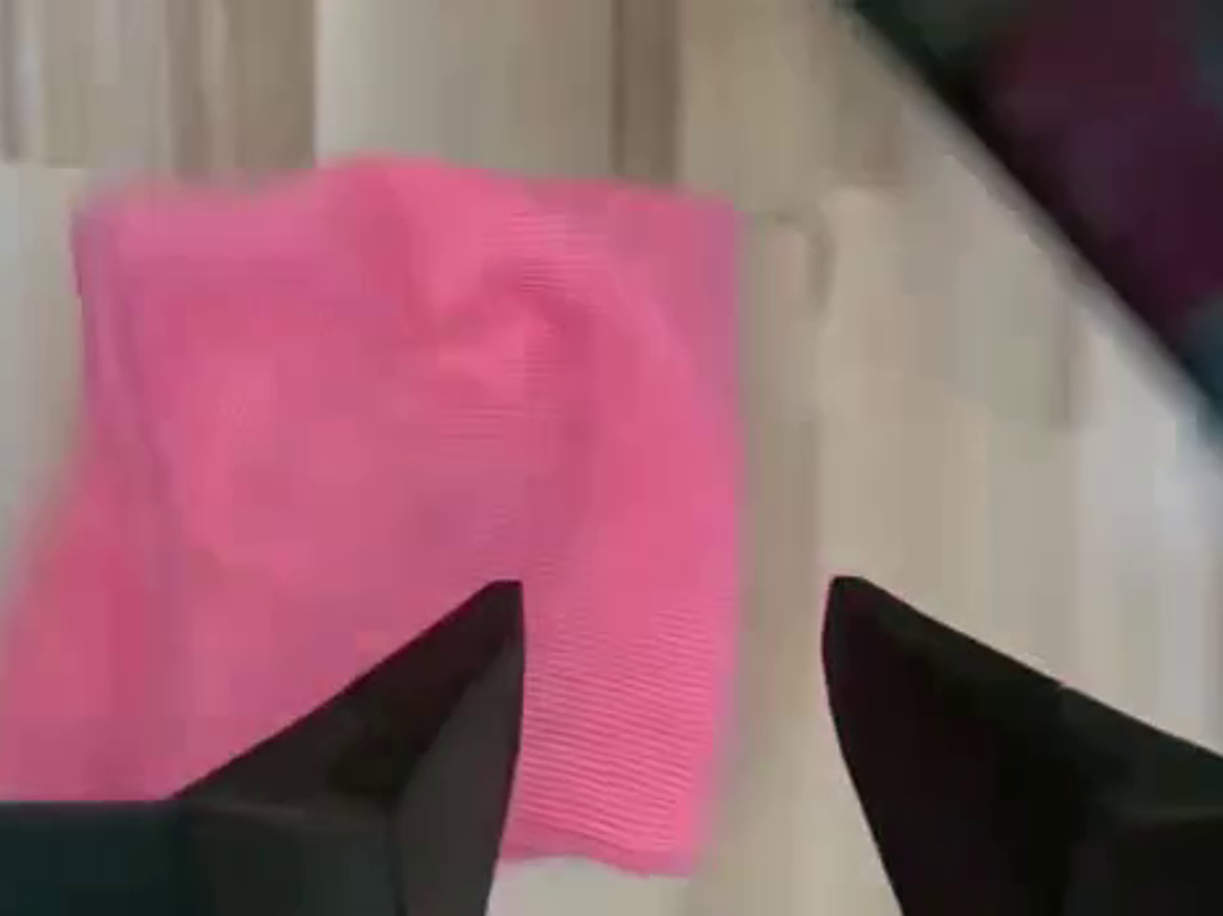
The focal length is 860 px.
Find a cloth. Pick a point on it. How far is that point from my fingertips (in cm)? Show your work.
Where the fingertips would meet: at (686, 621), depth ≈ 10.9 cm
Cloth: at (374, 475), depth ≈ 16.6 cm
Ahead = object depth - fingertip depth = 16.6 - 10.9 = 5.7 cm
Right of the fingertips ≈ -5.5 cm
Down from the fingertips ≈ -1.9 cm
Straight-line distance = √(ahead² + right² + down²) = √(5.7² + (-5.5)² + (-1.9)²) = 8.1 cm
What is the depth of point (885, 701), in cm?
8.9
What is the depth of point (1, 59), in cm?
16.8
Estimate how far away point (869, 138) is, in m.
0.228
